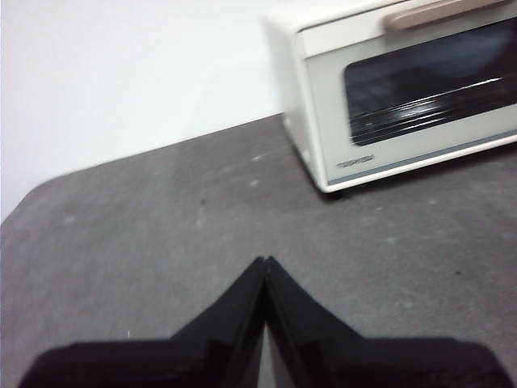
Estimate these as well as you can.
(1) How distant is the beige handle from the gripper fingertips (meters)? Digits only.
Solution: 0.285
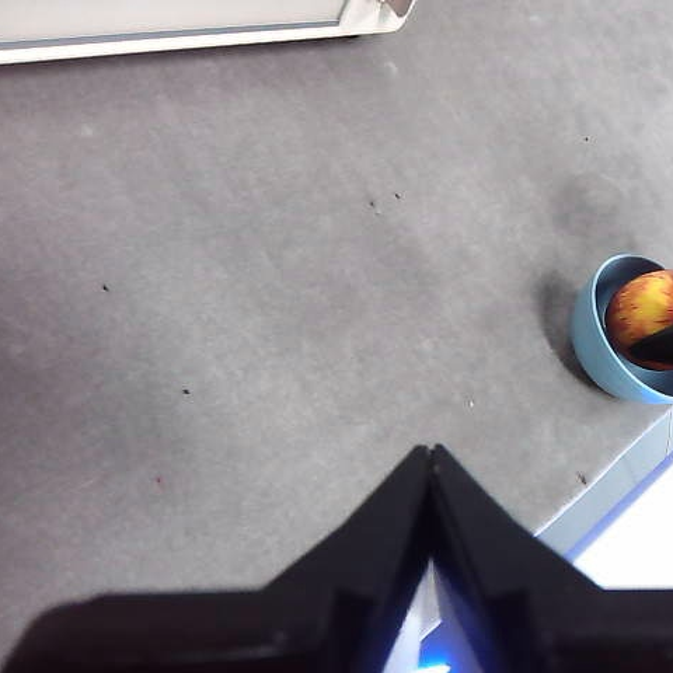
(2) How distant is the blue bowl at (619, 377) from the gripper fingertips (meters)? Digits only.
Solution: 0.363
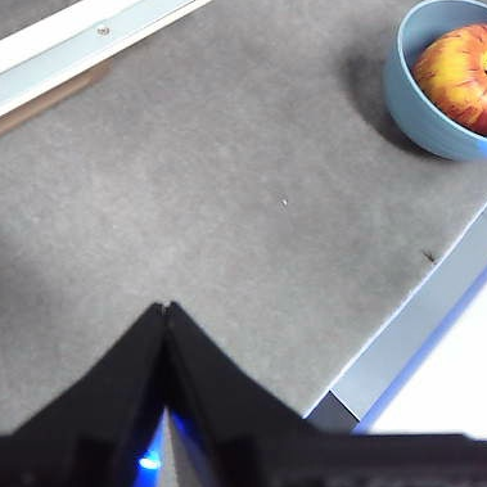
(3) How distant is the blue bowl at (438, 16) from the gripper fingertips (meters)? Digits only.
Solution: 0.381
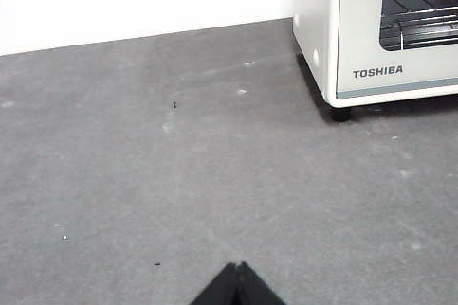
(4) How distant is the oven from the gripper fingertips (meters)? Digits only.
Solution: 0.292
